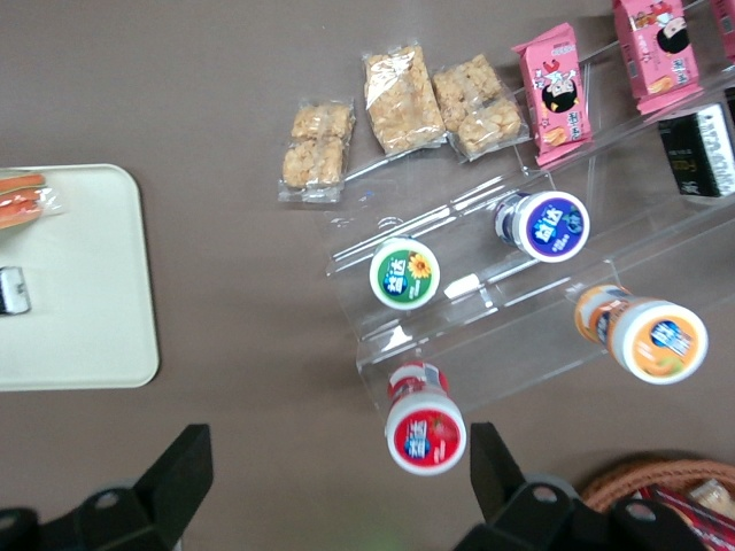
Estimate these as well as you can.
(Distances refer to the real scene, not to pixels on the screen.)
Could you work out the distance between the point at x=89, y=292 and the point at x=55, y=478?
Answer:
about 10.2 inches
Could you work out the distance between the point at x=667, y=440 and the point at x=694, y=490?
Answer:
about 2.3 inches
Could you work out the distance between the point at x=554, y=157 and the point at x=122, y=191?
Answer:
about 18.8 inches
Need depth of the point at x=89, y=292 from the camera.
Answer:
about 20.8 inches
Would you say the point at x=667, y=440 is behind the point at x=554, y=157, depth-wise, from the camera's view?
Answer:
yes
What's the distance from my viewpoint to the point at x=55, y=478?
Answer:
about 22.5 inches
